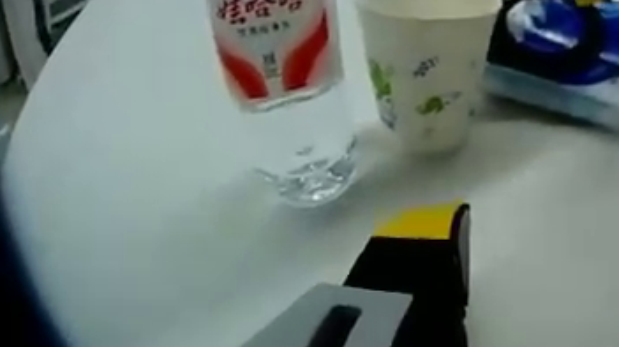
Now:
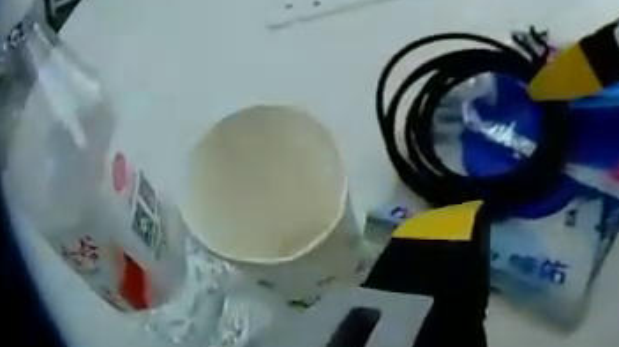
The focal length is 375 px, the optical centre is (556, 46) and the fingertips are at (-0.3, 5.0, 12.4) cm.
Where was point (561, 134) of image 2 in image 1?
[596, 34]
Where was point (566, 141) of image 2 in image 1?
[602, 36]
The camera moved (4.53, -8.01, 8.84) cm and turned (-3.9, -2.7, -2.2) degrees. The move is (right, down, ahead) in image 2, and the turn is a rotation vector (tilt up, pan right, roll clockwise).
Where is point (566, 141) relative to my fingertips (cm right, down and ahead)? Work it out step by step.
Match in image 1: (602, 36)
Lens distortion: small
With the camera's turn undone = (602, 36) rotated by (3.9, 2.7, 2.2) degrees = (621, 12)
Shift in y = 12 − 141 = -129 px
Pixels from centre = 12 − 46 = -34 px
Depth = (focal length × move down − pixels from centre × move ahead) / shift = (375 × (-8.01) − (-34) × 8.84) / (-129) = (-3003.75 − (-300.56)) / (-129) = -2703.19 / (-129) = 21.0 cm
Right of the camera ≈ 0.6 cm
Down from the camera ≈ 5.5 cm
Offset = (right, down, depth) − fingertips = (0.6, 5.5, 21.0) − (-0.3, 5.0, 12.4) = (0.9, 0.5, 8.6) cm
Would the fingertips close on that exact spot? no
